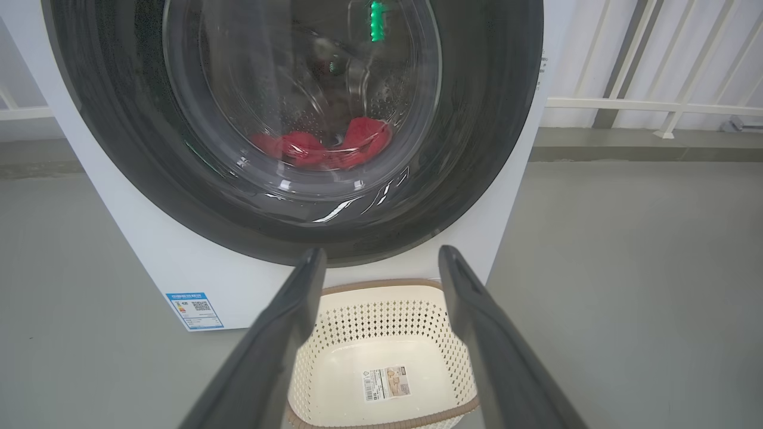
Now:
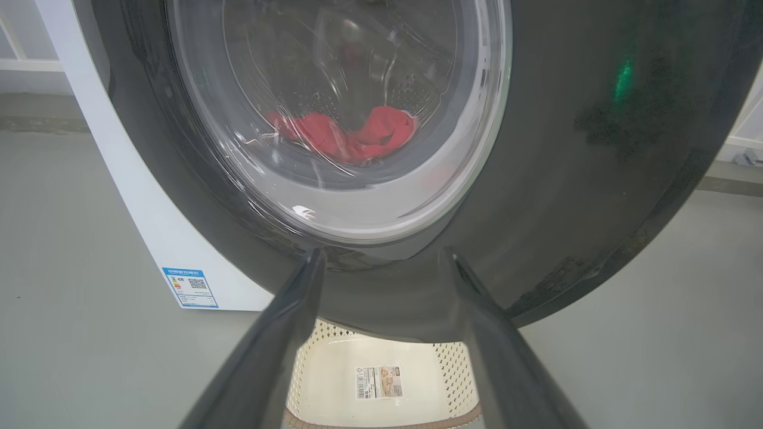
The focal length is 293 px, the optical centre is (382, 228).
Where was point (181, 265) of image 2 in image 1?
[184, 289]
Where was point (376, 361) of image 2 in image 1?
[382, 363]
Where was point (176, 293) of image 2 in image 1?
[182, 317]
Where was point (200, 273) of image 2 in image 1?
[203, 295]
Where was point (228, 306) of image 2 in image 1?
[233, 325]
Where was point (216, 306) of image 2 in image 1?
[221, 326]
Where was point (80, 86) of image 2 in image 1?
[72, 130]
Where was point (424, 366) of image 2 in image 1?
[429, 363]
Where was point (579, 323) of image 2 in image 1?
[579, 305]
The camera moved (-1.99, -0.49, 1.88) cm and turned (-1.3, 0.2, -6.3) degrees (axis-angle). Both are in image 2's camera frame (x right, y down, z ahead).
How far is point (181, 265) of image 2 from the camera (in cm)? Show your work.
Match in image 1: (184, 289)
Lens distortion: small
Corrected for the turn = (184, 289) rotated by (1.3, -0.2, 6.3) degrees = (178, 260)
Disparity in y = 260 - 265 = -5 px, too small to triangulate
Depth by eye ≈ 47.7 cm
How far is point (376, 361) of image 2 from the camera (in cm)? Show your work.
Match in image 1: (382, 363)
Lens distortion: small
Corrected for the turn = (382, 363) rotated by (1.3, -0.2, 6.3) degrees = (367, 354)
Disparity in x = 367 - 376 = -9 px, too small to triangulate
Depth by eye ≈ 54.9 cm
